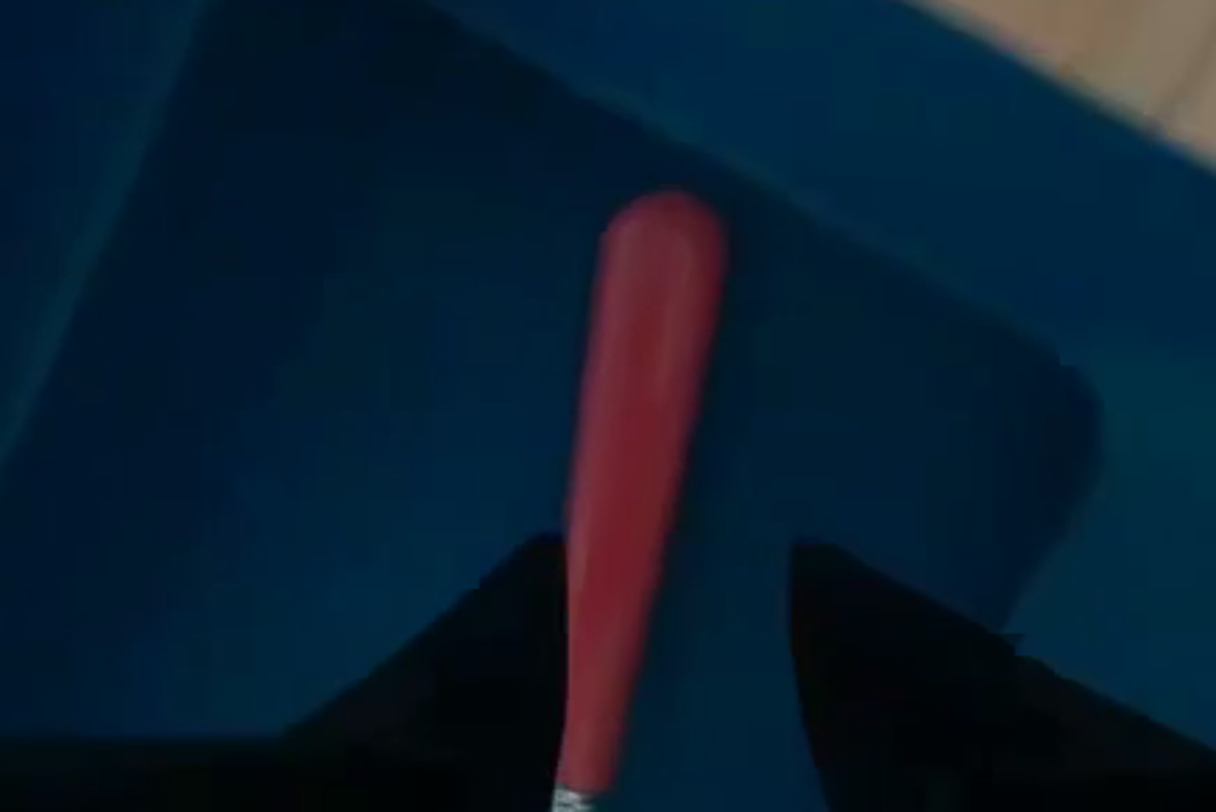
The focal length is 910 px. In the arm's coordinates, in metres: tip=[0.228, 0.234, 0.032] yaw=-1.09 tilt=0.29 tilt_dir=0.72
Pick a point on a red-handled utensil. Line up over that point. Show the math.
Red-handled utensil: at (634, 450)
Going straight down, the gripper lands at: (699, 525)
Gap right in the picture ≈ -0.011 m
Gap up in the picture ≈ 0.014 m
Picture right, in the arm's axes = (cos(yaw), sin(yaw)) = (cos(-1.09), sin(-1.09)) = (0.462, -0.887)
Picture up, in the arm's axes = (-sin(yaw), cos(yaw)) = (0.887, 0.462)
Move = gap right × picture right + gap up × picture up = -0.011 × (0.462, -0.887) + 0.014 × (0.887, 0.462) = (0.007, 0.016) m
Target = tip + move = (0.228, 0.234) + (0.007, 0.016) = (0.235, 0.250) m
Distance to move = √(0.007² + 0.016²) = 0.017 m
Lined up before moving (within 0.02 m)? 0.017 < 0.02, so yes
